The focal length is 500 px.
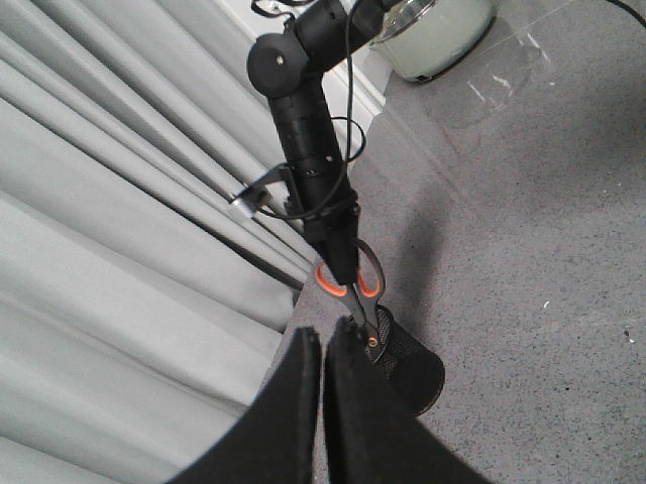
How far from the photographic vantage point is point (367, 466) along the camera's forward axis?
0.06 meters

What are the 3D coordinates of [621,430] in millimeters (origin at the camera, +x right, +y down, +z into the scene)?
(233, 163, 393)

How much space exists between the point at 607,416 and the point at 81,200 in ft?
2.22

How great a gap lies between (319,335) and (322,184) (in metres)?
0.36

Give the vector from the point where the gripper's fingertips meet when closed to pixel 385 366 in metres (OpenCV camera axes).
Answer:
(0.067, 0.125, 0.428)

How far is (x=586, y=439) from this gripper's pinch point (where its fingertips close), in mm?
387

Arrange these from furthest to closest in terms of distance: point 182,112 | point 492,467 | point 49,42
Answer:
point 182,112
point 49,42
point 492,467

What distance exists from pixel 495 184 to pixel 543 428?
0.37 metres

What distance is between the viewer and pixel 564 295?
51.0 cm

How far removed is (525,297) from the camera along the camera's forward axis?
54.4cm

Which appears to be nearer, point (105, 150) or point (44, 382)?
point (44, 382)

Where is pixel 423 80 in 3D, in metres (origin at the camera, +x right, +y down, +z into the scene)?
(0.231, -0.328, 1.155)

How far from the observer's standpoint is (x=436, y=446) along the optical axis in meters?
0.07

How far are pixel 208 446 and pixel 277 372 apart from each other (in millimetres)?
690

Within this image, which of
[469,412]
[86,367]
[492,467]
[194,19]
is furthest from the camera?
[194,19]

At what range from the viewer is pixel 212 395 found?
75.6 centimetres

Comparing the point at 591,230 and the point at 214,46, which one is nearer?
the point at 591,230

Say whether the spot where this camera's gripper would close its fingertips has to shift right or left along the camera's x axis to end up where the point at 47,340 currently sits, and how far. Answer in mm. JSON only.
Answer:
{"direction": "left", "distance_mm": 340}

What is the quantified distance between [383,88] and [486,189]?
0.66 metres

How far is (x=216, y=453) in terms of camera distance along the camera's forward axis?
0.217 feet

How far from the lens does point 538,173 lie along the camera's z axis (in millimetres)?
663

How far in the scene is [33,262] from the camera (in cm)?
62.5

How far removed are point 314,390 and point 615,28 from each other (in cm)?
86.3

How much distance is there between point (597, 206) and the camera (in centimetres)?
55.8

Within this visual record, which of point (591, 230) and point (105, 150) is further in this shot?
point (105, 150)

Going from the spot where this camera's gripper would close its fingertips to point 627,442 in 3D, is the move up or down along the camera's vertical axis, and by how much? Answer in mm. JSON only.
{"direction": "down", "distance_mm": 136}

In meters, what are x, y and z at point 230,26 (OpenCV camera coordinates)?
(-0.193, -0.406, 1.039)
